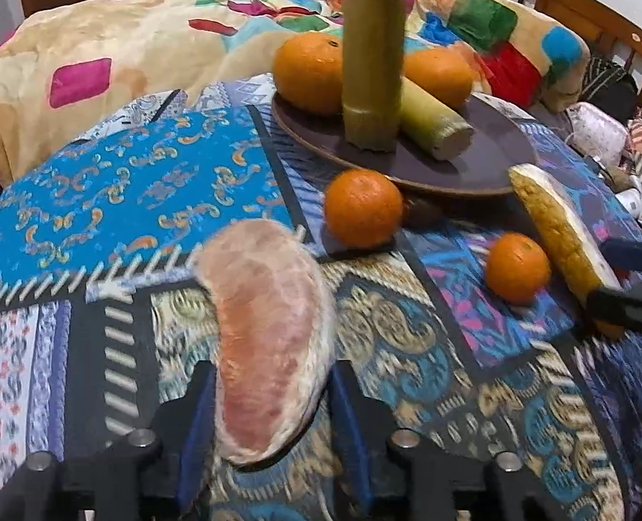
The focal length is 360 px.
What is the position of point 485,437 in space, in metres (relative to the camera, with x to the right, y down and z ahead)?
(0.066, 0.066, 0.114)

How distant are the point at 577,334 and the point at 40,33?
77.4 centimetres

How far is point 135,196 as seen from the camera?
0.181 meters

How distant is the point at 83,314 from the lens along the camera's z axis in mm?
130

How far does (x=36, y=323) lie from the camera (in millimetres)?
122

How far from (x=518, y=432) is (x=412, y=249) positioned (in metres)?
0.101

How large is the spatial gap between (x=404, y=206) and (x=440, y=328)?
0.065 meters

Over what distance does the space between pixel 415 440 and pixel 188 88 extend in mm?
444

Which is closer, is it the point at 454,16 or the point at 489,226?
the point at 489,226

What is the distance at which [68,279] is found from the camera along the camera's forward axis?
5.53 inches

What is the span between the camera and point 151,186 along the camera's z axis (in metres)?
0.187

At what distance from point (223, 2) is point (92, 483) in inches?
37.37

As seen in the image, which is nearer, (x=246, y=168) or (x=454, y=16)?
(x=246, y=168)

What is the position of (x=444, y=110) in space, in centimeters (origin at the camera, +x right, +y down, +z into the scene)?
(8.2, -9.7, 20.7)

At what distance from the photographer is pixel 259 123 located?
0.236 m

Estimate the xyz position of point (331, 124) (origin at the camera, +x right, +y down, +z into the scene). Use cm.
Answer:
(0.9, -9.4, 23.4)

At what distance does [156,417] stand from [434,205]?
16.1 centimetres

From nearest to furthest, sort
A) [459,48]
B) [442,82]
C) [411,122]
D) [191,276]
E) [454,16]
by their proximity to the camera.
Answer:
[191,276], [411,122], [442,82], [459,48], [454,16]

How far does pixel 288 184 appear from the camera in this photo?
0.645 ft

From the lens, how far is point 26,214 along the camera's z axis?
16.6 centimetres

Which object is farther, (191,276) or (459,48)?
(459,48)

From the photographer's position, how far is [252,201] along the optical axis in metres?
0.185

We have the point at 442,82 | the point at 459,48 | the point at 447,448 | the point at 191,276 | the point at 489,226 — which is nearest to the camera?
the point at 447,448
